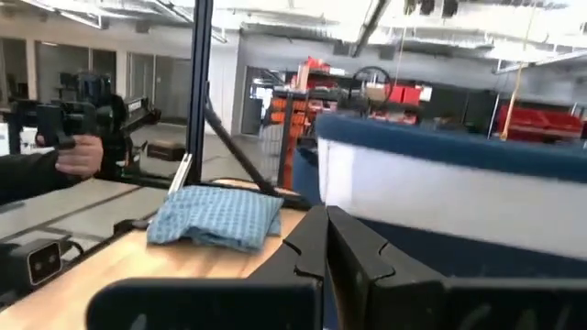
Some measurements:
What is the distance between the camera and the spot at pixel (493, 107)? I need it in metres. Tell me briefly.
=> Close to 3.67 m.
Looking at this photo, is the spot at pixel (415, 71) or the spot at pixel (109, 89) farther from where the picture was taken? Tell me briefly.
=> My answer is the spot at pixel (415, 71).
Please give distance of the spot at pixel (520, 88) from the spot at pixel (493, 107). I need it in metres. Tell me briefly.
=> The distance is about 0.48 m.
